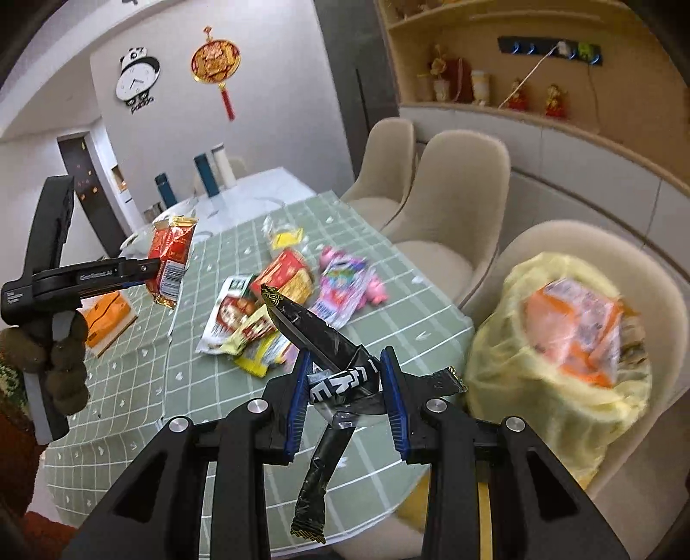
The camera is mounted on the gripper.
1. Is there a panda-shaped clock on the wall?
Yes, a panda-shaped clock hangs on the wall.
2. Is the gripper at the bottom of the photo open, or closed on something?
It is closed on a black wrapper, which it holds between its jaws.
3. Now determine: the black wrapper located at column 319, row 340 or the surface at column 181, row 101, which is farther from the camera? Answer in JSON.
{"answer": "surface at column 181, row 101"}
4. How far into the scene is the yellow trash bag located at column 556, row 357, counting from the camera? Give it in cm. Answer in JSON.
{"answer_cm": 16}
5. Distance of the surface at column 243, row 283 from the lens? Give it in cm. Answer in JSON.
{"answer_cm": 42}
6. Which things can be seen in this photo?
Table, chairs, snack packets, lined bin, wall clock, bottles, grippers
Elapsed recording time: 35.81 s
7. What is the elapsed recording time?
The elapsed recording time is 35.81 s.
